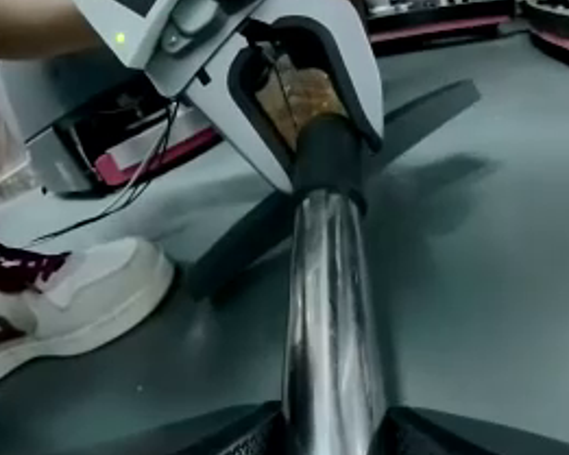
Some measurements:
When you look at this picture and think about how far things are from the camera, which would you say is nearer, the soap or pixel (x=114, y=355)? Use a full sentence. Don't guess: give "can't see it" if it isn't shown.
can't see it
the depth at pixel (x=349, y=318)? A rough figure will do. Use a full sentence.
In this image, the depth of pixel (x=349, y=318) is roughly 10 centimetres.
